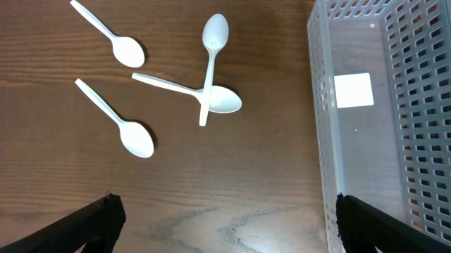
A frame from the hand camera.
Operator: Work out how far the gripper fingertips are from the handle at <93, 95>. Tell me briefly.
Robot: Estimated at 0.322 meters.
Operator: Do we move right or left to line up with the white utensil at <135, 136>? Tell me briefly.
Robot: That's left.
Operator: In gripper-forward terms, how far away is the white utensil at <135, 136> from the tips? Tell me briefly.
Robot: 0.209 meters.
